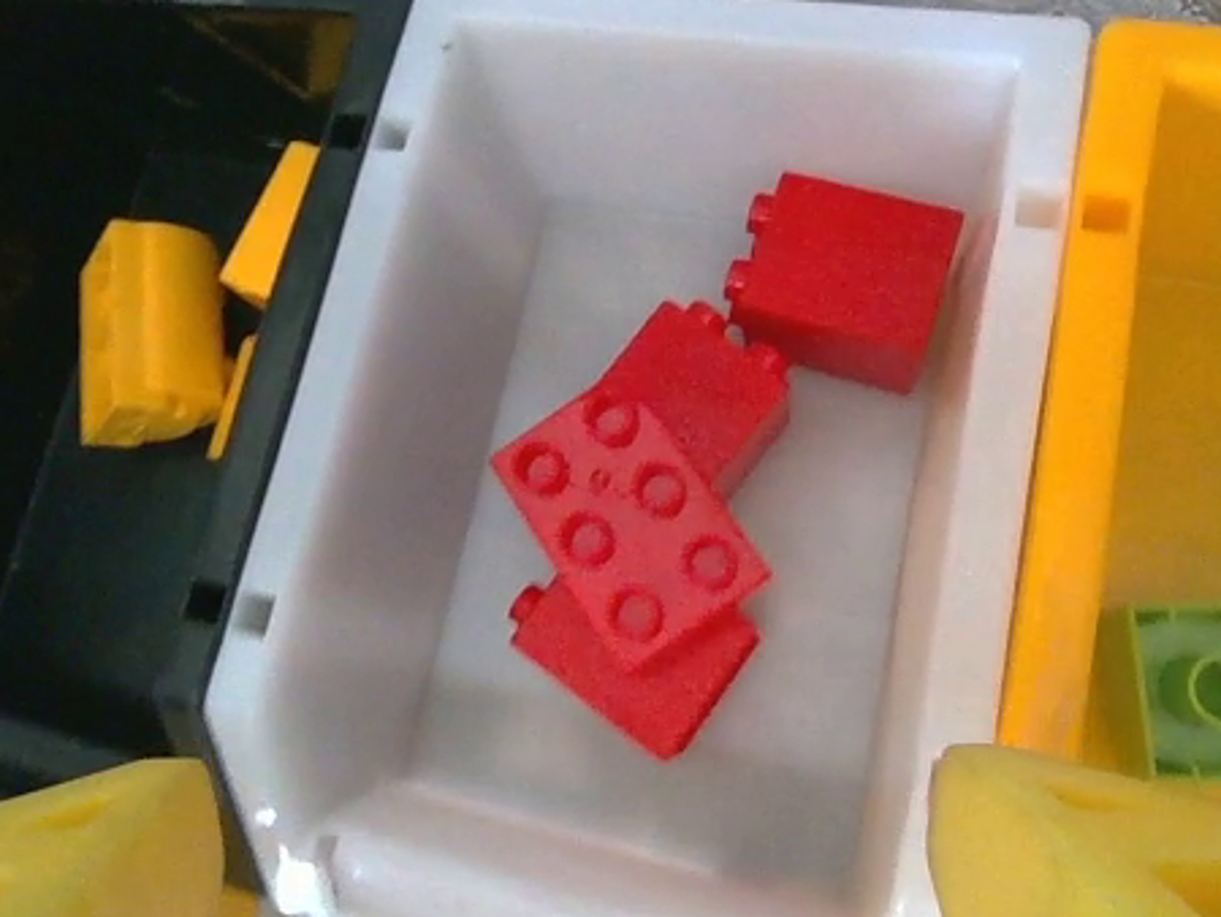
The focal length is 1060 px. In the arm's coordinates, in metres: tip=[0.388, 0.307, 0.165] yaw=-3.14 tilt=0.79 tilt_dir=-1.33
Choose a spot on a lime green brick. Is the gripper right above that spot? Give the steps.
Lime green brick: at (1214, 687)
Going straight down, the gripper lands at: (732, 769)
Error right in the picture ≈ 0.090 m
Error up in the picture ≈ 0.013 m
Picture right, in the arm's axes = (cos(yaw), sin(yaw)) = (cos(-3.14), sin(-3.14)) = (-1.000, -0.002)
Picture up, in the arm's axes = (-sin(yaw), cos(yaw)) = (0.002, -1.000)
Move = error right × picture right + error up × picture up = 0.090 × (-1.000, -0.002) + 0.013 × (0.002, -1.000) = (-0.090, -0.013) m
New position = tip + move = (0.388, 0.307) + (-0.090, -0.013) = (0.298, 0.294) m
Length of the move = √((-0.090)² + (-0.013)²) = 0.091 m
Lined up (within 0.02 m)? 0.091 ≥ 0.02, so no
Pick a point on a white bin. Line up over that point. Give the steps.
White bin: at (579, 142)
Going straight down, the gripper lands at: (732, 769)
Error right in the picture ≈ -0.021 m
Error up in the picture ≈ 0.131 m
Picture right, in the arm's axes = (cos(yaw), sin(yaw)) = (cos(-3.14), sin(-3.14)) = (-1.000, -0.002)
Picture up, in the arm's axes = (-sin(yaw), cos(yaw)) = (0.002, -1.000)
Move = error right × picture right + error up × picture up = -0.021 × (-1.000, -0.002) + 0.131 × (0.002, -1.000) = (0.021, -0.131) m
New position = tip + move = (0.388, 0.307) + (0.021, -0.131) = (0.409, 0.176) m
Length of the move = √(0.021² + (-0.131)²) = 0.133 m
Lined up before moving (within 0.02 m)? 0.133 ≥ 0.02, so no
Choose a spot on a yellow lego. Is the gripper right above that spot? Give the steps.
Yellow lego: at (153, 294)
Going straight down, the gripper lands at: (732, 769)
Error right in the picture ≈ -0.126 m
Error up in the picture ≈ 0.109 m
Picture right, in the arm's axes = (cos(yaw), sin(yaw)) = (cos(-3.14), sin(-3.14)) = (-1.000, -0.002)
Picture up, in the arm's axes = (-sin(yaw), cos(yaw)) = (0.002, -1.000)
Move = error right × picture right + error up × picture up = -0.126 × (-1.000, -0.002) + 0.109 × (0.002, -1.000) = (0.126, -0.109) m
New position = tip + move = (0.388, 0.307) + (0.126, -0.109) = (0.514, 0.198) m
Length of the move = √(0.126² + (-0.109)²) = 0.167 m
Lined up (within 0.02 m)? 0.167 ≥ 0.02, so no
